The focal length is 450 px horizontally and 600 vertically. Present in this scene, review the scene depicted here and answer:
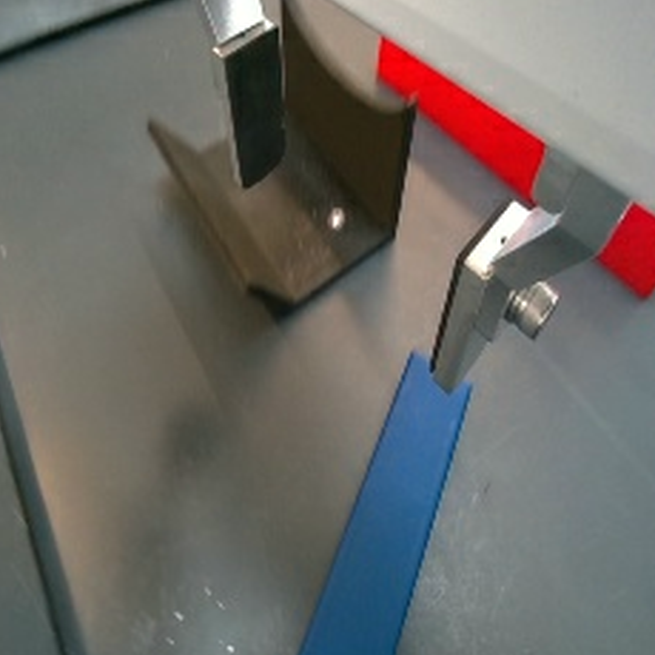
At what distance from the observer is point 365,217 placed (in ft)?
0.924

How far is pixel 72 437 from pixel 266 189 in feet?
0.514

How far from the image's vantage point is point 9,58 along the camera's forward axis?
360 mm

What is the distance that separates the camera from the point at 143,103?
338 millimetres

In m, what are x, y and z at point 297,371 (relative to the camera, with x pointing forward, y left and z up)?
(0.239, 0.016, -0.018)

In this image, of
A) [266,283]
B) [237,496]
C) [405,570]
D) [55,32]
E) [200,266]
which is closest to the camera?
[405,570]

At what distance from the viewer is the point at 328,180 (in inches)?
11.60

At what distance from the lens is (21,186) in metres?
0.296

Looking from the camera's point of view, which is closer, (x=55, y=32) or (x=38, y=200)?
(x=38, y=200)

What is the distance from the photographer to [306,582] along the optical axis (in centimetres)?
19.2

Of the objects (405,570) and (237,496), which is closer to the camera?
(405,570)

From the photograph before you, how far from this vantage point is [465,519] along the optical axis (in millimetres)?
206

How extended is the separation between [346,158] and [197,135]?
11.5 cm

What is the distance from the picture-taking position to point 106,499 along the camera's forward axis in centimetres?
20.6

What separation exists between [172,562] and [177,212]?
16.7cm

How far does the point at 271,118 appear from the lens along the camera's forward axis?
0.563 feet

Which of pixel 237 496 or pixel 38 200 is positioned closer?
pixel 237 496

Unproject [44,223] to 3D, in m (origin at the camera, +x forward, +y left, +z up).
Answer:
(0.281, 0.181, 0.050)

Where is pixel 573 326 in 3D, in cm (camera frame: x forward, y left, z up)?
(25.8, -14.3, 0.1)

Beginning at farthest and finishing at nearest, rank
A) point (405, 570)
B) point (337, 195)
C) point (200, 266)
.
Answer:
1. point (337, 195)
2. point (200, 266)
3. point (405, 570)

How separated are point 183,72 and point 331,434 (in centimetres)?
26.4

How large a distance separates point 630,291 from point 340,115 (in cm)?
19.5
